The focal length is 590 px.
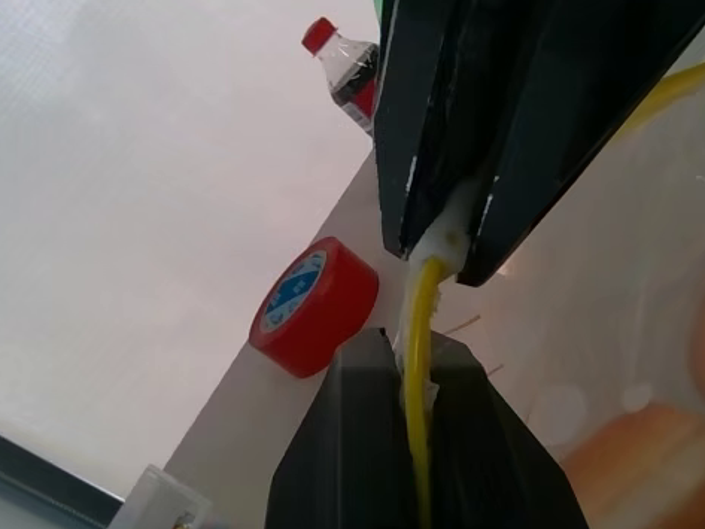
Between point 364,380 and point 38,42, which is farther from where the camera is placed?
point 38,42

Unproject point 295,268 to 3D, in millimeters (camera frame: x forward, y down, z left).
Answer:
(584, 5, 55)

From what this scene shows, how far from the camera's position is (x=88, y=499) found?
80.0 cm

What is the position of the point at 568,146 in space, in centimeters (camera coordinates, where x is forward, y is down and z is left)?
(7.1, -1.4, -2.5)

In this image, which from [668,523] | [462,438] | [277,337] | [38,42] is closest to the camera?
[462,438]

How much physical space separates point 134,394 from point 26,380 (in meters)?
0.14

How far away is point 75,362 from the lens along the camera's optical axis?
0.81 m

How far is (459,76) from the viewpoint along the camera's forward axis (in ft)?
0.24

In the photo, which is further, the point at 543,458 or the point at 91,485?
the point at 91,485

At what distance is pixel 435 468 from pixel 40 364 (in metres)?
0.85

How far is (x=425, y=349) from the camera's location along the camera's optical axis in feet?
0.24

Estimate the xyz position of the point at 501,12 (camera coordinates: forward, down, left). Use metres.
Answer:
(0.071, -0.029, -0.017)

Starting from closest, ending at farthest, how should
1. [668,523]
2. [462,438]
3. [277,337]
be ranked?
1. [462,438]
2. [668,523]
3. [277,337]

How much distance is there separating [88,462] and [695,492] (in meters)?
0.83

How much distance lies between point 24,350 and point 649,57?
0.87 meters

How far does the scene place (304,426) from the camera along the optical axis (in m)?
0.07

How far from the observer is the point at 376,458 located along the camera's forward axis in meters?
0.06

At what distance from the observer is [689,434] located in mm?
182

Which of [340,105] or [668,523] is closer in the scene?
[668,523]

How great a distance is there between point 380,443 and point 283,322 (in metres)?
0.46

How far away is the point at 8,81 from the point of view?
74.1cm

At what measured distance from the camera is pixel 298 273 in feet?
1.86

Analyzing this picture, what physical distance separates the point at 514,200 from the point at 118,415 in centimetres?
87.8
